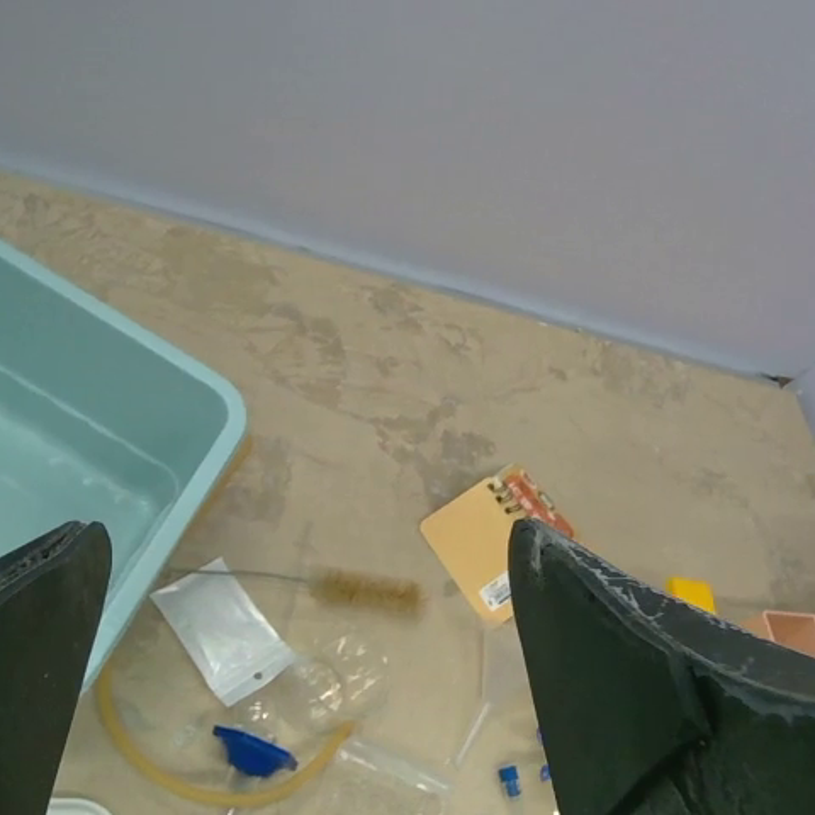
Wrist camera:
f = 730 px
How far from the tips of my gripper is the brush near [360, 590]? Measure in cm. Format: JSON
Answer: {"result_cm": 43.4}
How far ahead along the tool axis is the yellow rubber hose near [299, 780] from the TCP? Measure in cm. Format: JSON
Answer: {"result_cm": 6.2}
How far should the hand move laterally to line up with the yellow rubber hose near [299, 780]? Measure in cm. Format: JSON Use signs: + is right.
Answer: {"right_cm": -2.1}
